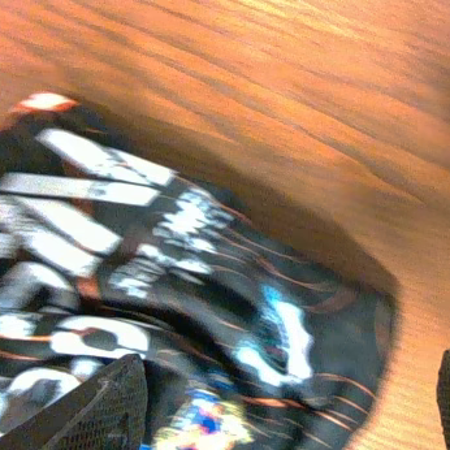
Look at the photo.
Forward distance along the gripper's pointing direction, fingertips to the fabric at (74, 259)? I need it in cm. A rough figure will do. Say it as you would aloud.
Nine centimetres
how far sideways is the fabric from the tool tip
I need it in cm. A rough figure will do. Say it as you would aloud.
Ten centimetres left
